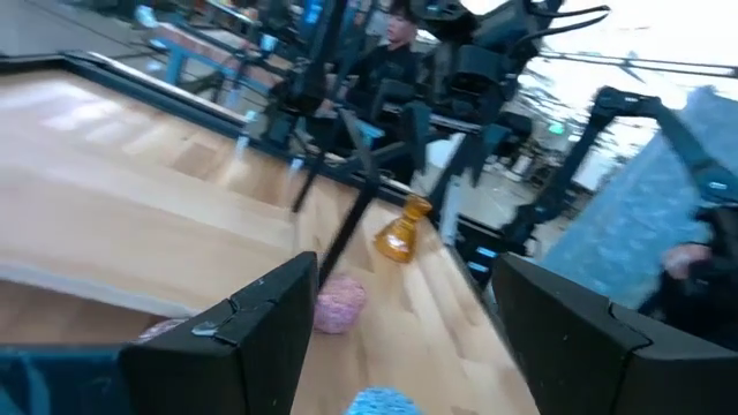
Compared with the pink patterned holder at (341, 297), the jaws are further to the right in the image.
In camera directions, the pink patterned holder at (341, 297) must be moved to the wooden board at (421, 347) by 81 mm to the right, 66 mm down and 54 mm forward.
